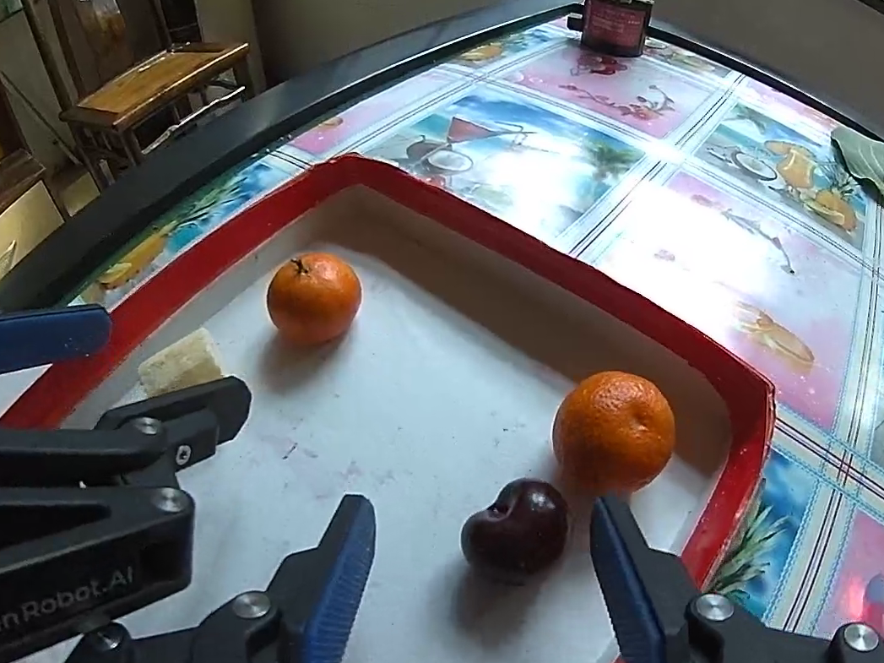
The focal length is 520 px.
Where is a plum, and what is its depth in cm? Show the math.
Pixel: (516, 531)
Endpoints: (476, 571), (562, 496)
Size in pixels = sqrt((562 - 476)**2 + (571 - 496)**2) = 114 px
Physical size ~ 3.1 cm
Distance from the camera = focal length * physical size / size in pixels = 520 * 3.1 / 114 = 14.1 cm
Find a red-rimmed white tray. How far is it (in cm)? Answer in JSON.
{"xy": [748, 447], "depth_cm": 15.0}
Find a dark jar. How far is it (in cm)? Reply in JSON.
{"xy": [617, 16], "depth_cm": 34.4}
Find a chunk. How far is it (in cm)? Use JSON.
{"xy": [182, 362], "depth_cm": 15.3}
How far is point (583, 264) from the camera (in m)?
0.175
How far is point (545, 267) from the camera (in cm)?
18.6
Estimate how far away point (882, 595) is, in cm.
13.9
